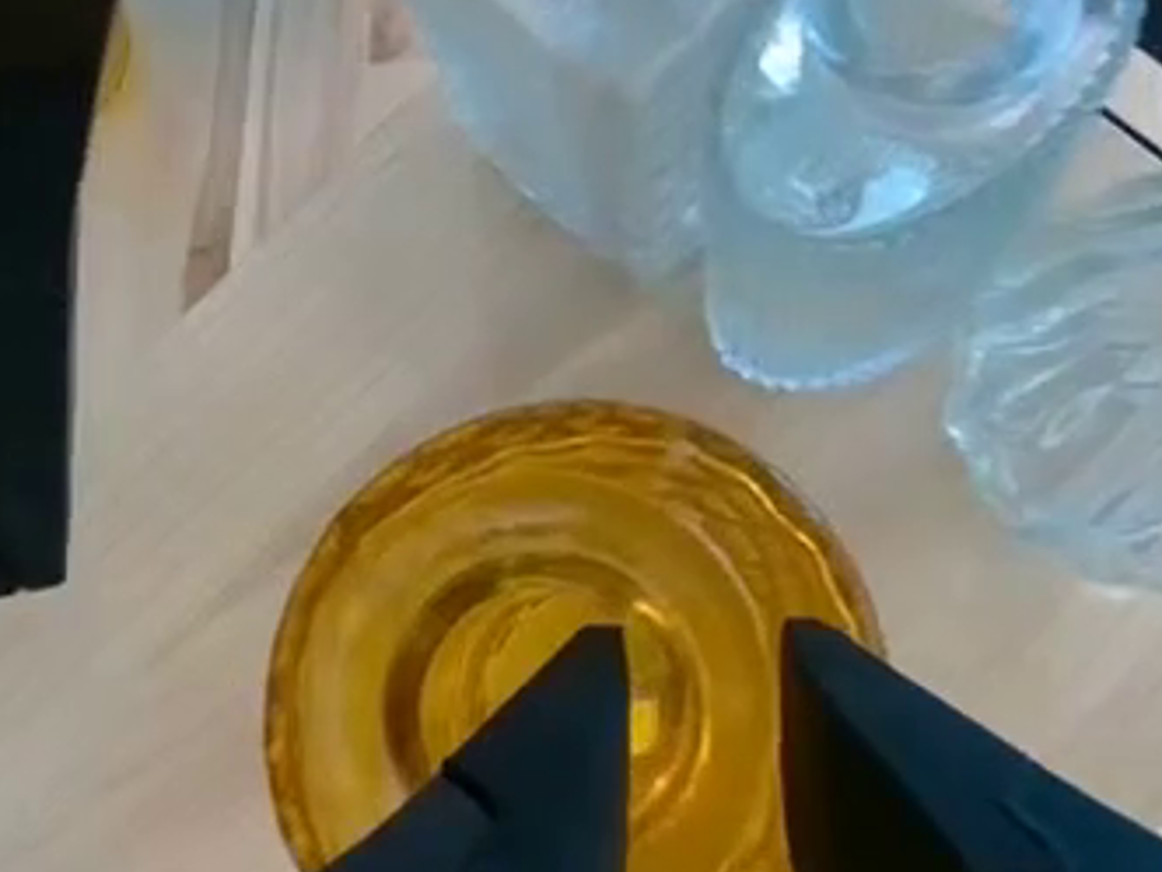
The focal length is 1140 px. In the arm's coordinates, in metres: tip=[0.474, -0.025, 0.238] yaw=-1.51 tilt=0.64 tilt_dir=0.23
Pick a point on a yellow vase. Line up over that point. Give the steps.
Yellow vase: at (467, 590)
Spot straight below the gripper: (706, 675)
Error right in the picture ≈ -0.025 m
Error up in the picture ≈ 0.010 m
Picture right, in the arm's axes = (cos(yaw), sin(yaw)) = (cos(-1.51), sin(-1.51)) = (0.061, -0.998)
Picture up, in the arm's axes = (-sin(yaw), cos(yaw)) = (0.998, 0.061)
Move = error right × picture right + error up × picture up = -0.025 × (0.061, -0.998) + 0.010 × (0.998, 0.061) = (0.008, 0.026) m
Target = tip + move = (0.474, -0.025) + (0.008, 0.026) = (0.482, 0.001) m
Distance to move = √(0.008² + 0.026²) = 0.027 m
Lined up to begin with (within 0.02 m)? 0.027 ≥ 0.02, so no
